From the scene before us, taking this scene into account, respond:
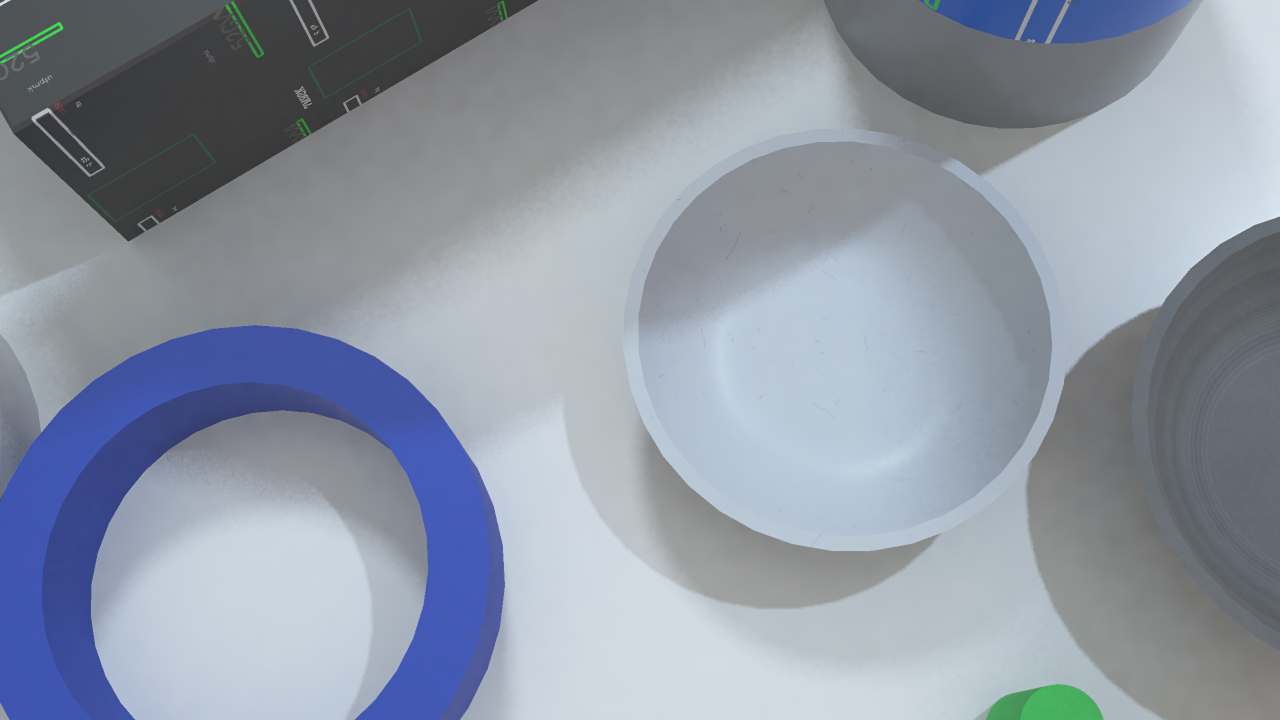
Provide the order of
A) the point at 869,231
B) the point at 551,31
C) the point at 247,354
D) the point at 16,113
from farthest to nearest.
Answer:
the point at 551,31 > the point at 869,231 > the point at 247,354 > the point at 16,113

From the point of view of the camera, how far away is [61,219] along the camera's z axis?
1.068 feet

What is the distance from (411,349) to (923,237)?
0.12 meters

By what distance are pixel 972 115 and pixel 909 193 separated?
30 millimetres

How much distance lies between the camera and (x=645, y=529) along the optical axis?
30.2cm

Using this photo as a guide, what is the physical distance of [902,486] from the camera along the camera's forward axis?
0.966 feet

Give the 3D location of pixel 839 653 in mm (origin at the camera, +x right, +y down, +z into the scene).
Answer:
(41, 61, 294)

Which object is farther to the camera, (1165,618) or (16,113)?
(1165,618)

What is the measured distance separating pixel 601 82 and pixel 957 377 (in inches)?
4.18

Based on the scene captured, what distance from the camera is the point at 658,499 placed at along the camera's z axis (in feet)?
1.00

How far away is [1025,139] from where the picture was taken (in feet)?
1.06

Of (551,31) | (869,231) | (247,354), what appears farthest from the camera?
(551,31)

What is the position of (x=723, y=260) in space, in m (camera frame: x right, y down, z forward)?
(0.018, -0.022, 0.309)

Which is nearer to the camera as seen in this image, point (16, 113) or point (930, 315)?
point (16, 113)

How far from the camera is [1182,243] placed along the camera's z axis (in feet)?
1.04

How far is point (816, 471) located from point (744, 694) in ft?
0.16

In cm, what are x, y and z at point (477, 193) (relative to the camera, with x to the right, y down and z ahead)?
(-3.7, -3.8, 32.4)

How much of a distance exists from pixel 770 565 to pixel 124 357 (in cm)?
14.9

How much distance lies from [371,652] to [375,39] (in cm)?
13.2

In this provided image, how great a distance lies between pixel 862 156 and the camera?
0.994ft

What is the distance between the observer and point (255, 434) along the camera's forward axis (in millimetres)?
310

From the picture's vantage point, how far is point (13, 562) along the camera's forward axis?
28.0 centimetres

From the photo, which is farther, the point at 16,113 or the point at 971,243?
the point at 971,243
